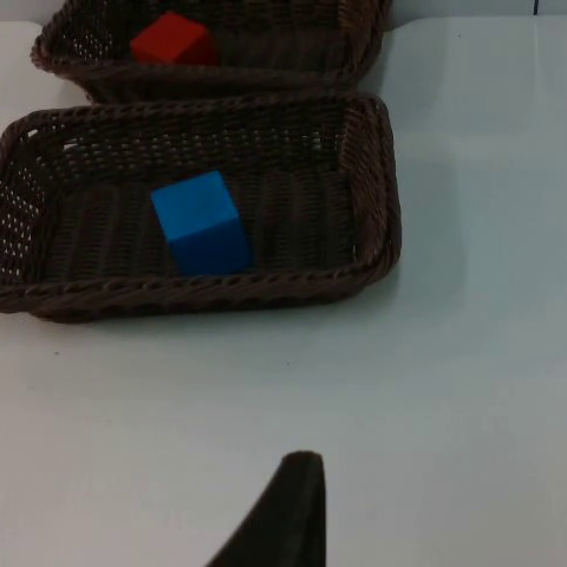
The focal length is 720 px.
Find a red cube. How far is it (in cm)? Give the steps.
Position in the image: (174, 39)
Endpoints: (136, 37), (212, 40)
Span in pixels = sqrt((212 - 136)^2 + (40 - 37)^2) = 76 px
True span: about 6.3 cm
Depth = focal length * true span / span in pixels = 720 * 6.3 / 76 = 59.7 cm
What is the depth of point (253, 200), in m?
0.556
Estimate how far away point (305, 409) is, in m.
0.450
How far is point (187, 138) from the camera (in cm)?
56.2
